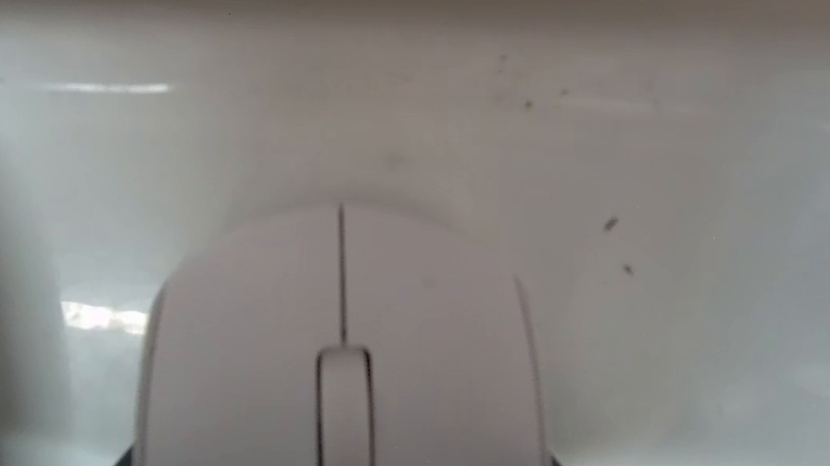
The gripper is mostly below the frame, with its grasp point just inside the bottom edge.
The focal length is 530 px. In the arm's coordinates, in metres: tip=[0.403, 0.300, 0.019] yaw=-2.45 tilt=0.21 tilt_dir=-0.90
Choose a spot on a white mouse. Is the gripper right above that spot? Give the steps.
White mouse: pixel (344, 413)
Where the gripper would land: (344, 461)
Offset right in the picture: about 0.000 m
Offset up in the picture: about 0.026 m
Picture right, in the arm's axes = (cos(yaw), sin(yaw)) = (cos(-2.45), sin(-2.45)) = (-0.770, -0.638)
Picture up, in the arm's axes = (-sin(yaw), cos(yaw)) = (0.638, -0.770)
Move = offset right * picture right + offset up * picture up = 0.000 * (-0.770, -0.638) + 0.026 * (0.638, -0.770) = (0.017, -0.020) m
Goal = tip + move = (0.403, 0.300) + (0.017, -0.020) = (0.420, 0.280) m
Length of the move = sqrt(0.017^2 + (-0.020)^2) = 0.026 m
Lined up (within 0.02 m)? 0.026 >= 0.02, so no
